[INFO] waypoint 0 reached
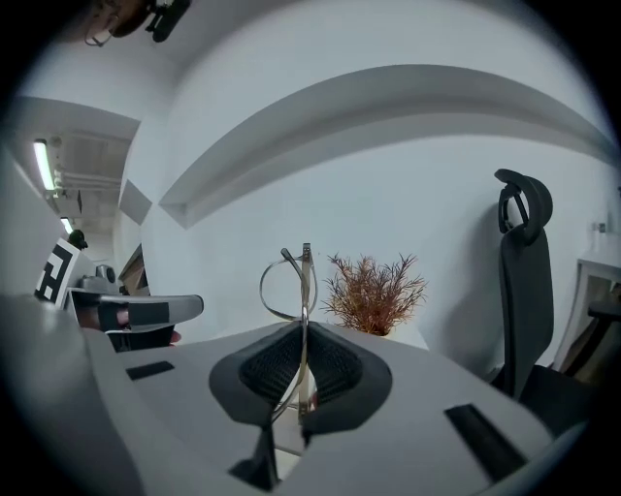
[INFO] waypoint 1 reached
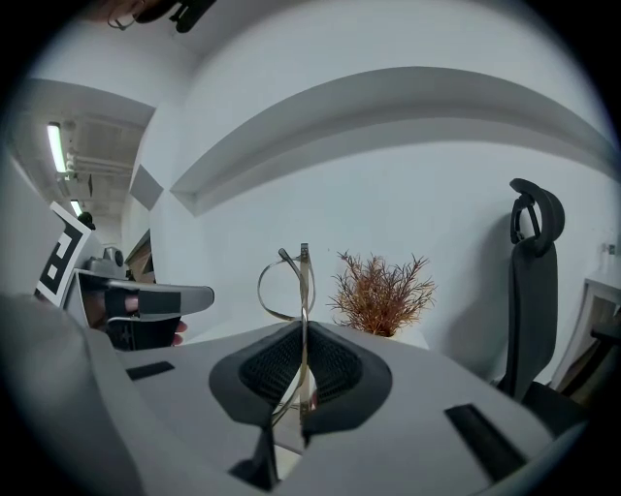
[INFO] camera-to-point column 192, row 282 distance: 65.3 cm
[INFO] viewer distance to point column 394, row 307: 27.0 cm
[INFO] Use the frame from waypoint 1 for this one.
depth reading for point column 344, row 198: 41.6 cm
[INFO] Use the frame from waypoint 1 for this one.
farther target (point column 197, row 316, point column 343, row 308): Point column 197, row 316
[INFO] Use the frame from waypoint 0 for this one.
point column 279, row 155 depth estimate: 46.6 cm
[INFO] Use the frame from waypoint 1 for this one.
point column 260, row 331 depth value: 8.8 cm
